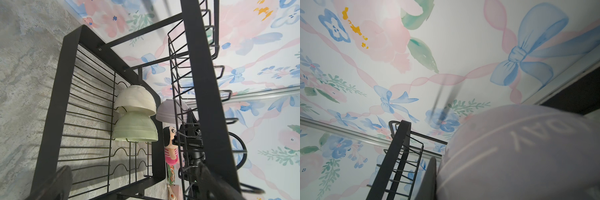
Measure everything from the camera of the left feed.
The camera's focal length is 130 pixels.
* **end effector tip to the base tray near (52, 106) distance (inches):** 6.3
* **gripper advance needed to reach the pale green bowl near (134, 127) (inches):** 6.4
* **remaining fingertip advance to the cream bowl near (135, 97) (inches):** 8.2
